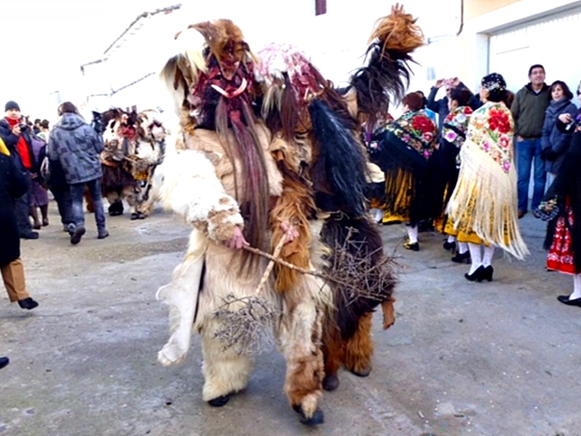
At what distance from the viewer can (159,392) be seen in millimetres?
3160

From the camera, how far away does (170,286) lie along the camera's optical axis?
2.66 m

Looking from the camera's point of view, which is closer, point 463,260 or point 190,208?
point 190,208

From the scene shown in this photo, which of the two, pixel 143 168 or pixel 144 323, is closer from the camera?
pixel 144 323

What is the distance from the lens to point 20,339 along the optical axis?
13.3ft

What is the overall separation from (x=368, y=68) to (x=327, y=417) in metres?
1.88

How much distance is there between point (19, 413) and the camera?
3028mm

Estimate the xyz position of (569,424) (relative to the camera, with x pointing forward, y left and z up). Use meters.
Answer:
(2.60, -1.40, -1.04)

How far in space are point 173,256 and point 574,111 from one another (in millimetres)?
5053

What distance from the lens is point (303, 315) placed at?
2.61m

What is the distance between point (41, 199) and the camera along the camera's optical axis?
8511 mm

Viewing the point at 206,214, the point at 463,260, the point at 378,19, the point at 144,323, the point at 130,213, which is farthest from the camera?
the point at 130,213

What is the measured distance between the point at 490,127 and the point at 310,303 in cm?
273

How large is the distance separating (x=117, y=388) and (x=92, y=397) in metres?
0.15

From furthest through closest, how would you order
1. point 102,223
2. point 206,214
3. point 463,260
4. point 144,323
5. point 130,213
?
point 130,213, point 102,223, point 463,260, point 144,323, point 206,214

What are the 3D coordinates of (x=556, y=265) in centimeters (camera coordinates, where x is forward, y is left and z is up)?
(404, -206, -37)

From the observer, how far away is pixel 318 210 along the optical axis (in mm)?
2748

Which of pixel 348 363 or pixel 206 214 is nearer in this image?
pixel 206 214

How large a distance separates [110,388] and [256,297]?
4.43ft

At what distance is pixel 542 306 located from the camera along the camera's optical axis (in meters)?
4.10

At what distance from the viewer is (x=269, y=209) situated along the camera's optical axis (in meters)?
2.61

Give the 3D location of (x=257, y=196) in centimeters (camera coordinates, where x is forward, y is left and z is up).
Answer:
(255, 16, 10)

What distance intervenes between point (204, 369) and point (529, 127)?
569 centimetres
